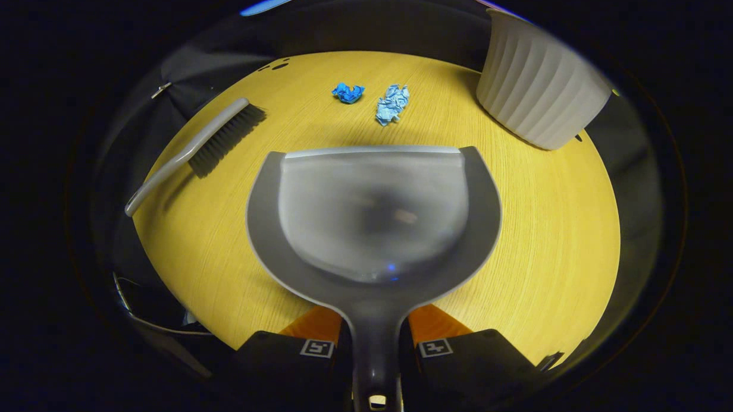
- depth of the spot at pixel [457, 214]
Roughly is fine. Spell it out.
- fifteen centimetres
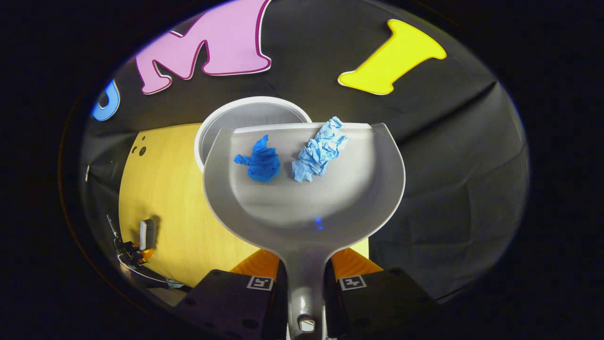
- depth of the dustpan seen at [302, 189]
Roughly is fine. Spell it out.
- sixteen centimetres
